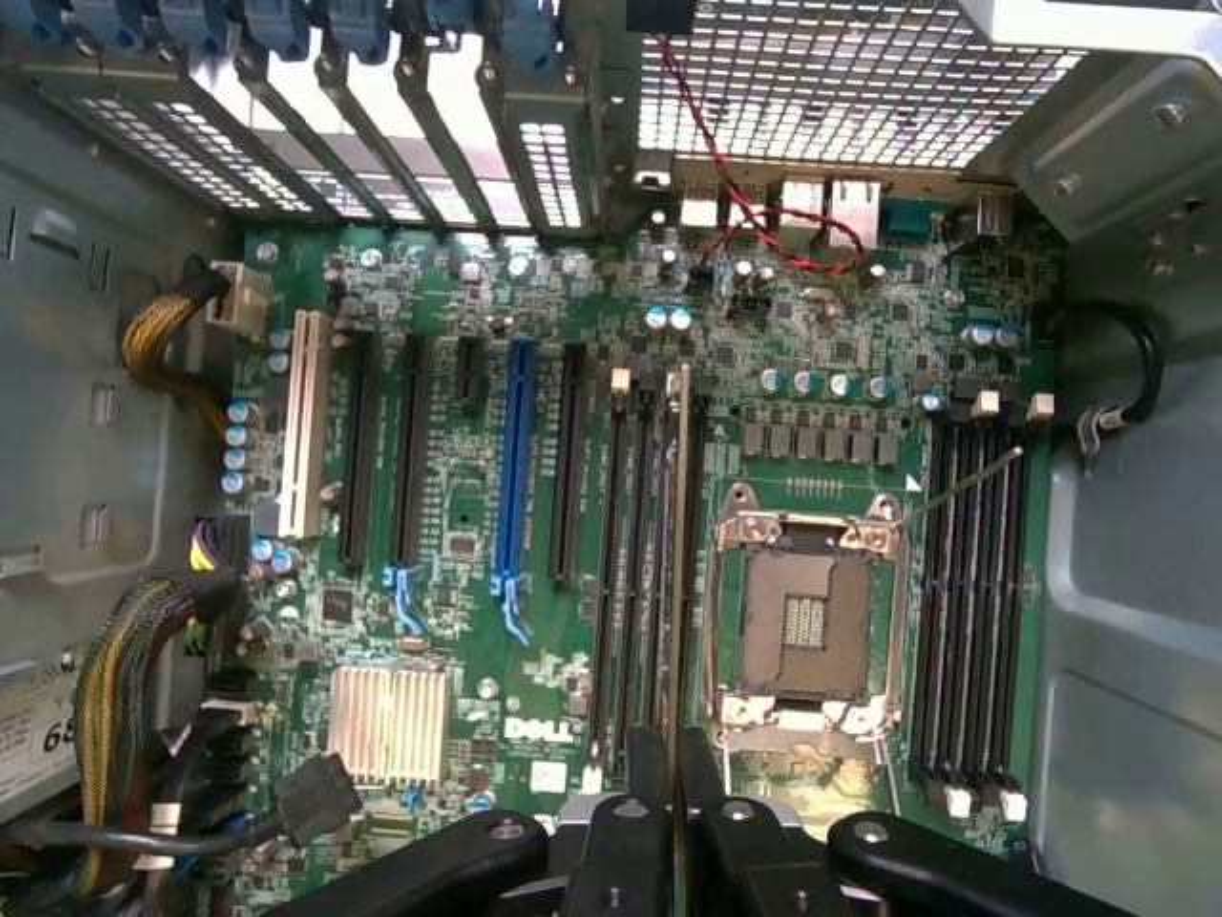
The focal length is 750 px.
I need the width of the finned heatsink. about 1.8 inches
